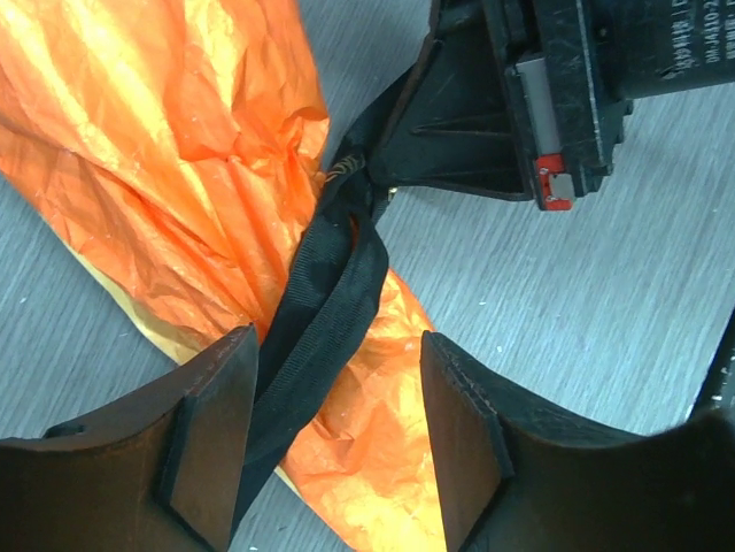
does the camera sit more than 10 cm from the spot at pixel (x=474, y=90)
Yes
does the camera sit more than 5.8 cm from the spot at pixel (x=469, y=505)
Yes
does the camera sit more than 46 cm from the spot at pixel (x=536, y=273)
No
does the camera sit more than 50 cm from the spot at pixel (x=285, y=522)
No
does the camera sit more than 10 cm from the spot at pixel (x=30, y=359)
Yes
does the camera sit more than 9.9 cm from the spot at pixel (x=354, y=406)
Yes
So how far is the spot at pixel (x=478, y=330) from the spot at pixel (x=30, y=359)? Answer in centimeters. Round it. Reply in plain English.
Around 20 cm.
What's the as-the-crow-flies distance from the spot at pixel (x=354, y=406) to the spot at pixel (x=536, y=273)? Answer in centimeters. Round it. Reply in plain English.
Roughly 12 cm in a straight line.
